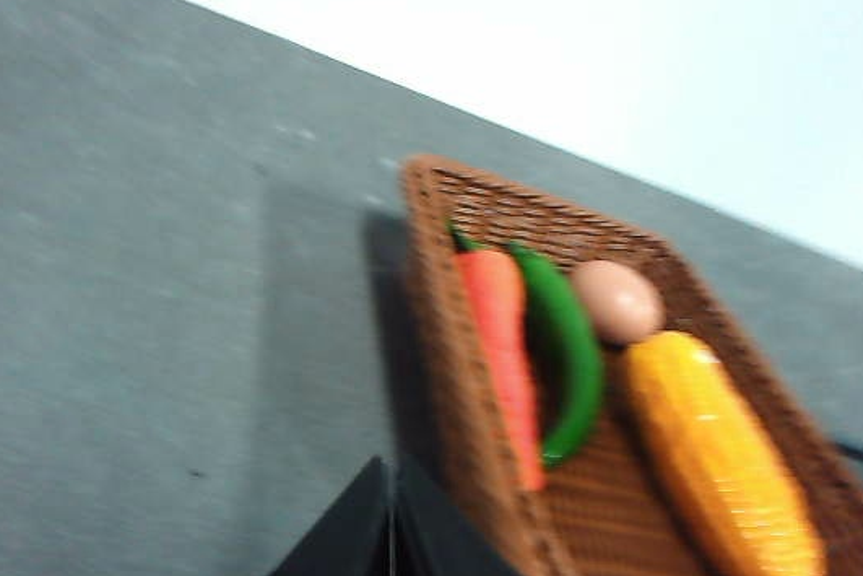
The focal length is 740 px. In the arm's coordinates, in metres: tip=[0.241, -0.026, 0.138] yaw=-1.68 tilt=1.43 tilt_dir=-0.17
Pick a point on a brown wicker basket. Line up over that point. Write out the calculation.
Brown wicker basket: pixel (511, 446)
Going straight down, the gripper lands: below the image
Offset right in the image ≈ 0.062 m
Offset up in the image ≈ 0.092 m
Image right, in the arm's axes = (cos(yaw), sin(yaw)) = (cos(-1.68), sin(-1.68)) = (-0.109, -0.994)
Image up, in the arm's axes = (-sin(yaw), cos(yaw)) = (0.994, -0.109)
Move = offset right × image right + offset up × image up = 0.062 × (-0.109, -0.994) + 0.092 × (0.994, -0.109) = (0.085, -0.072) m
Target = tip + move = (0.241, -0.026) + (0.085, -0.072) = (0.326, -0.098) m
Length of the move = √(0.085² + (-0.072)²) = 0.111 m
Lined up to begin with (within 0.02 m)? 0.111 ≥ 0.02, so no
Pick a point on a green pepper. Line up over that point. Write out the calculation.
Green pepper: pixel (568, 349)
Going straight down, the gripper lands: below the image
Offset right in the image ≈ 0.124 m
Offset up in the image ≈ 0.215 m
Image right, in the arm's axes = (cos(yaw), sin(yaw)) = (cos(-1.68), sin(-1.68)) = (-0.109, -0.994)
Image up, in the arm's axes = (-sin(yaw), cos(yaw)) = (0.994, -0.109)
Move = offset right × image right + offset up × image up = 0.124 × (-0.109, -0.994) + 0.215 × (0.994, -0.109) = (0.200, -0.147) m
Target = tip + move = (0.241, -0.026) + (0.200, -0.147) = (0.441, -0.173) m
Length of the move = √(0.200² + (-0.147)²) = 0.248 m
Lined up to begin with (within 0.02 m)? 0.248 ≥ 0.02, so no
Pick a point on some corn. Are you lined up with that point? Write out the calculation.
Corn: pixel (722, 469)
Going straight down, the gripper lands: below the image
Offset right in the image ≈ 0.180 m
Offset up in the image ≈ 0.147 m
Image right, in the arm's axes = (cos(yaw), sin(yaw)) = (cos(-1.68), sin(-1.68)) = (-0.109, -0.994)
Image up, in the arm's axes = (-sin(yaw), cos(yaw)) = (0.994, -0.109)
Move = offset right × image right + offset up × image up = 0.180 × (-0.109, -0.994) + 0.147 × (0.994, -0.109) = (0.126, -0.195) m
Target = tip + move = (0.241, -0.026) + (0.126, -0.195) = (0.367, -0.221) m
Length of the move = √(0.126² + (-0.195)²) = 0.232 m
Lined up (within 0.02 m)? 0.232 ≥ 0.02, so no
